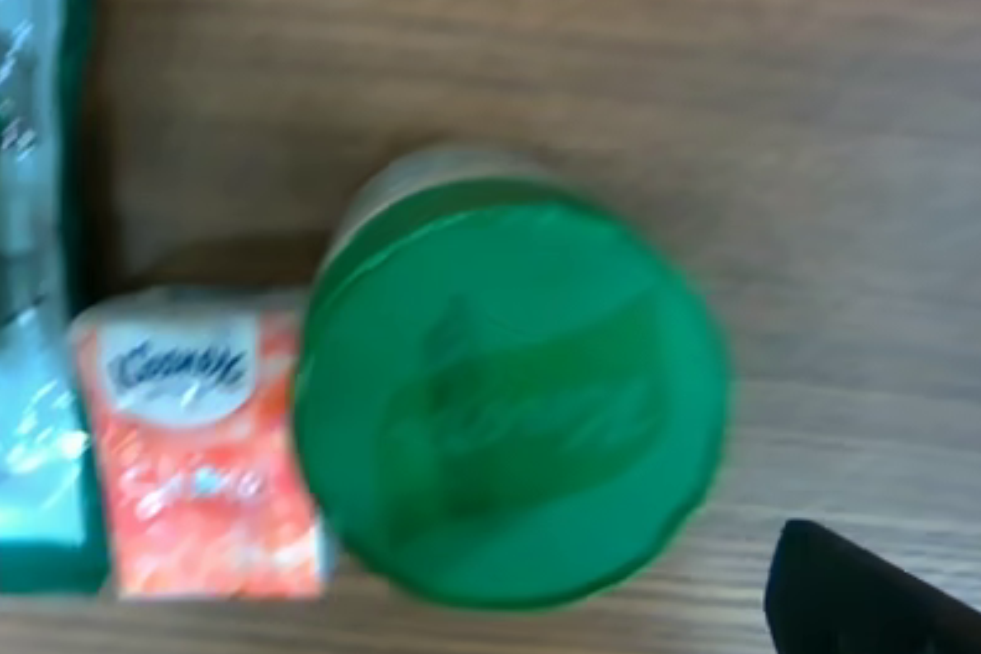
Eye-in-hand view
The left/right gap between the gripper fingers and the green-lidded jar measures 19mm right.
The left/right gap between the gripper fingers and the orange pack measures 42mm left.
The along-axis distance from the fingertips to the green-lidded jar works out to 27mm.
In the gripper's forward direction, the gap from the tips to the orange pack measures 77mm.
